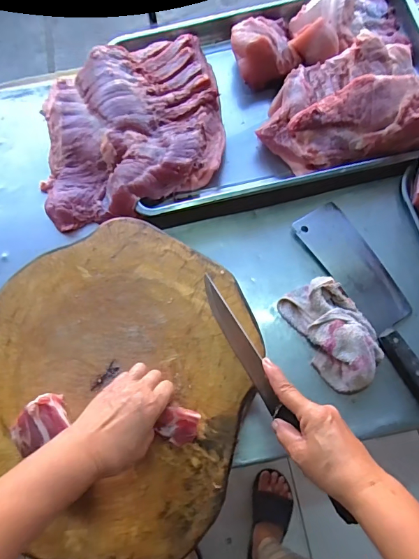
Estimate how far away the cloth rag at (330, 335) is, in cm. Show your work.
Edge pixels: (302, 286), (366, 388)
True size ≈ 17.8 cm
Size in pixels = √((366 − 302)² + (388 − 286)²) = 120 px
Focal length ≈ 390 px
Depth = focal length × true size / size in pixels = 390 × 17.8 / 120 = 57.9 cm
